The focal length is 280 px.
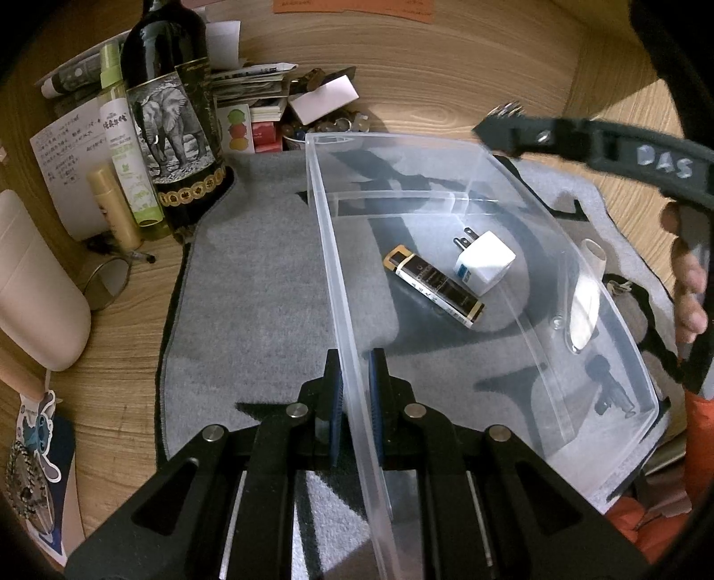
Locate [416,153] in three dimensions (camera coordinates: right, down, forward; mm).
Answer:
(49, -112, 204)

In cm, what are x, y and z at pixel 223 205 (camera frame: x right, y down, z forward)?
(-11.3, -7.0, 20.5)

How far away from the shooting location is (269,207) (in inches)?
9.25

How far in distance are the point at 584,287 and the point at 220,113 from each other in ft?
1.081

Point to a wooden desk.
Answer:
[121,339]

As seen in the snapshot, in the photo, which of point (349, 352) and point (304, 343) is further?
point (304, 343)

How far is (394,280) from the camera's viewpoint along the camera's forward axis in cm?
19.9

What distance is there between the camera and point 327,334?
0.556 ft

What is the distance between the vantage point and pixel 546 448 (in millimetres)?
125

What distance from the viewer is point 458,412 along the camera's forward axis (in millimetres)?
143

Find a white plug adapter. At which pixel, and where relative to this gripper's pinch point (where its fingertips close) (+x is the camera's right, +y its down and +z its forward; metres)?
[484,263], offset (0.089, -0.052, 0.045)

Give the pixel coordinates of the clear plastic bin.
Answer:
(527, 214)

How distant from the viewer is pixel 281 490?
0.047 meters

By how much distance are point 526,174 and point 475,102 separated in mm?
141

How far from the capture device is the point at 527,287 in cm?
18.8

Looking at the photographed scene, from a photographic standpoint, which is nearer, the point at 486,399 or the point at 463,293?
the point at 486,399

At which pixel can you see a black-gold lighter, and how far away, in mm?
[435, 286], 183 mm

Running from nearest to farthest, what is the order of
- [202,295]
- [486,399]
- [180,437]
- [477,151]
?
1. [180,437]
2. [486,399]
3. [202,295]
4. [477,151]

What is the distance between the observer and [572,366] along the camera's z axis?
6.28 inches

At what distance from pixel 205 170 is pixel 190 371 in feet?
0.493

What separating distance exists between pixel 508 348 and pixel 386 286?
10.0 centimetres

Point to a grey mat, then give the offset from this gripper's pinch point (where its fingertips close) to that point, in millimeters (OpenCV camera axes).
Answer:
(250, 286), offset (-76, -37, 56)
